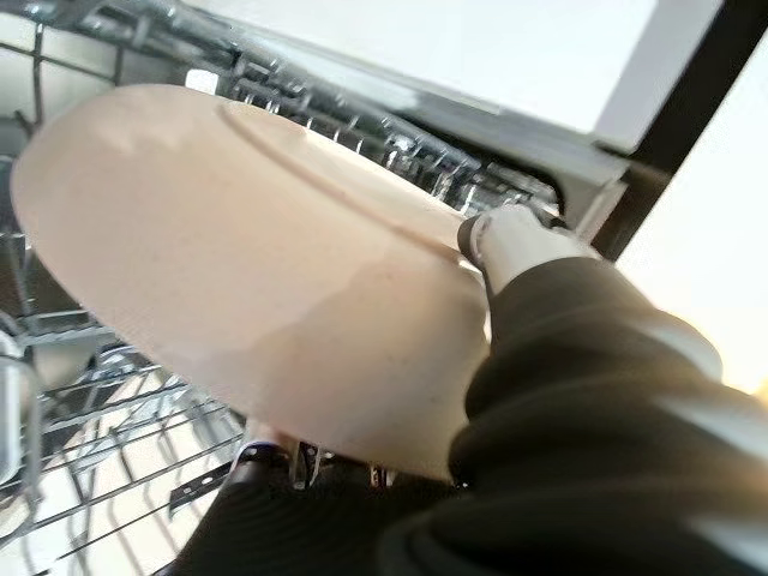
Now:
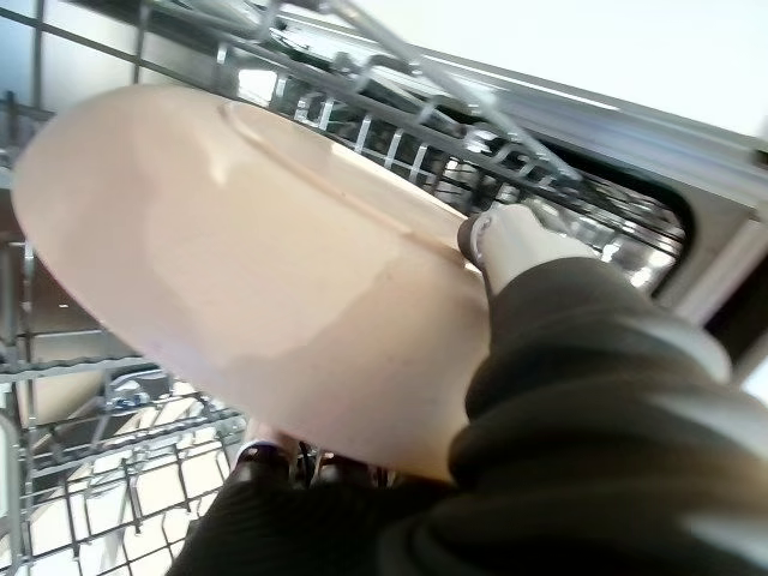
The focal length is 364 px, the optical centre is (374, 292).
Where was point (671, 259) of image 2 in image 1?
hidden
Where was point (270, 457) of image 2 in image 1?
on the gripper
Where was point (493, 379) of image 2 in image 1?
on the gripper
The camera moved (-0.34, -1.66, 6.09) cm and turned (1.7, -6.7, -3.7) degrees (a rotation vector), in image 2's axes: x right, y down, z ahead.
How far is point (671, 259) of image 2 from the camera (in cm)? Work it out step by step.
In image 1: hidden, so can't triangulate
Depth ≈ 24.3 cm
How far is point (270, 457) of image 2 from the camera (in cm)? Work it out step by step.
In image 1: it moves with the camera, so can't triangulate
Depth ≈ 9.2 cm
